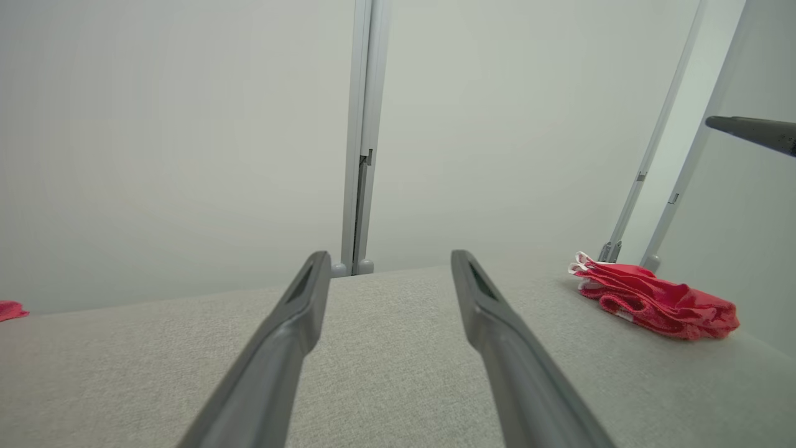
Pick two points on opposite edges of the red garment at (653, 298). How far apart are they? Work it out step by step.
Actual size: about 6.0 cm
Edge pixels: (643, 326), (661, 279)
Size in pixels = sqrt((661 - 643)^2 + (326 - 279)^2) = 50 px
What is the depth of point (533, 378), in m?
0.06
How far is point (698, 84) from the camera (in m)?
0.89
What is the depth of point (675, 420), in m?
0.24
